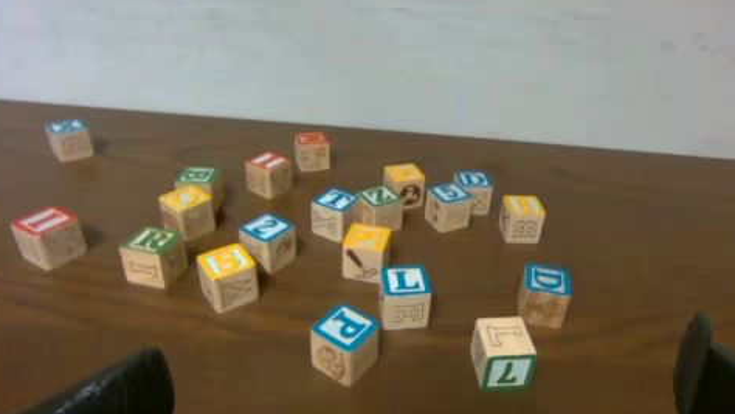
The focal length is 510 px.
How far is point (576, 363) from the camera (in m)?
0.324
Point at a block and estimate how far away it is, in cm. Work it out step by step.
Pixel: (348, 329)
Edges: (318, 369), (371, 317)
Size in the image = √((371 − 318)² + (369 − 317)²) = 74 px
Physical size ≈ 4.4 cm
Distance = focal length × physical size / size in the image = 510 × 4.4 / 74 = 30.3 cm
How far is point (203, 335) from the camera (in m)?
0.318
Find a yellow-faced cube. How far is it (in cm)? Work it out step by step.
Pixel: (227, 265)
Edges: (219, 248), (238, 305)
Size in the image = √((238 − 219)² + (305 − 248)²) = 60 px
Physical size ≈ 4.1 cm
Distance = focal length × physical size / size in the image = 510 × 4.1 / 60 = 34.9 cm
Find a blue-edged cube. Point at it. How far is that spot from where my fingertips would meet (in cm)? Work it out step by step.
Where the fingertips would meet: at (419, 395), depth ≈ 9.5 cm
Blue-edged cube: at (405, 287), depth ≈ 32.3 cm
Ahead = object depth − fingertip depth = 32.3 − 9.5 = 22.8 cm
Right of the fingertips ≈ -0.9 cm
Down from the fingertips ≈ 1.5 cm
Distance = √(ahead² + right² + down²) = √(22.8² + (-0.9)² + 1.5²) = 22.9 cm
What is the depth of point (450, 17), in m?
0.551
